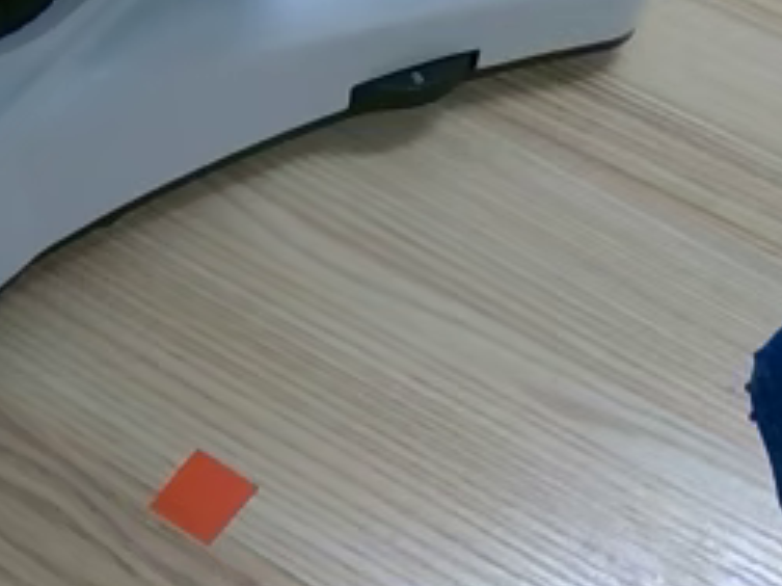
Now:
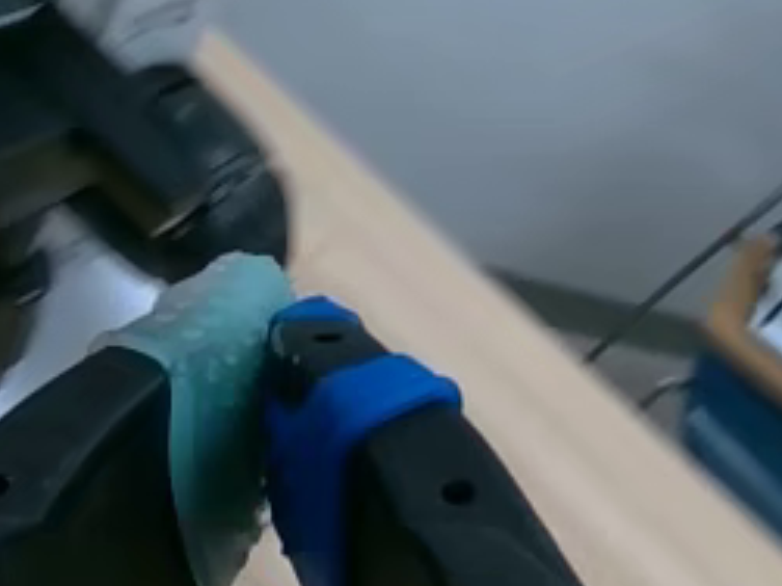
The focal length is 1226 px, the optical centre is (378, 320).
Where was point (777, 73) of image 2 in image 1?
out of view
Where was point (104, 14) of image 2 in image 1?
out of view
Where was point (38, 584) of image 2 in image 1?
on the gripper
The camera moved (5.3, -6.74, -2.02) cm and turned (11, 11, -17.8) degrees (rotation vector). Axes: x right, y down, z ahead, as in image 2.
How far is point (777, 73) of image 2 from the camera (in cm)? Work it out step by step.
Same point in image 1: out of view, so can't triangulate
Depth by eye ≈ 139.1 cm
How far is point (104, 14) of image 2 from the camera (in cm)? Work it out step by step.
Same point in image 1: out of view, so can't triangulate
Depth by eye ≈ 30.2 cm
